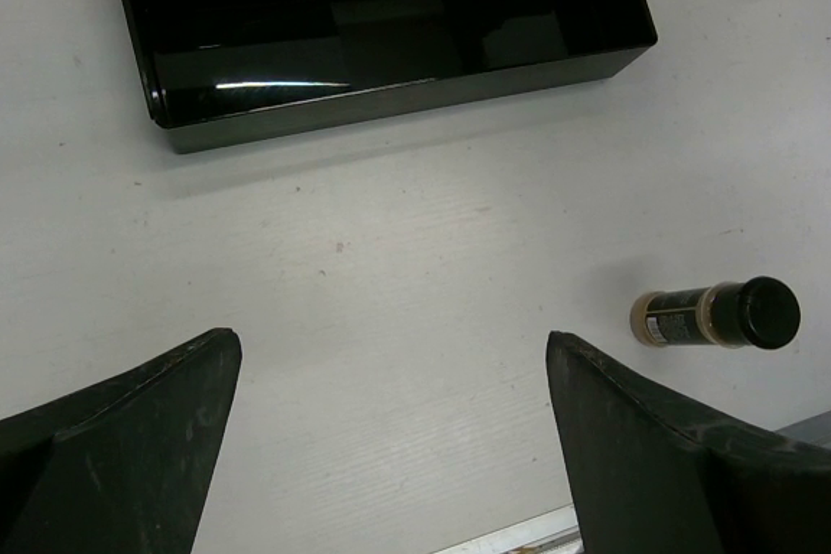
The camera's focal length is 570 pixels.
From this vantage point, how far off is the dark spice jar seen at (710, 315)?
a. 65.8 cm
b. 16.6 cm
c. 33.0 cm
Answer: c.
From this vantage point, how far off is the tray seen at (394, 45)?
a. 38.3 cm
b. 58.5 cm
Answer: a.
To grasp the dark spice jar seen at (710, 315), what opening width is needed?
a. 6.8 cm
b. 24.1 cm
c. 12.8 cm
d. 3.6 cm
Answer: d.
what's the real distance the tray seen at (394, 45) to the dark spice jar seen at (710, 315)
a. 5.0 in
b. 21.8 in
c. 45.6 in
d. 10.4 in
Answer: d.
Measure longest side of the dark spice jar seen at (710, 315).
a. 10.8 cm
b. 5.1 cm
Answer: a.
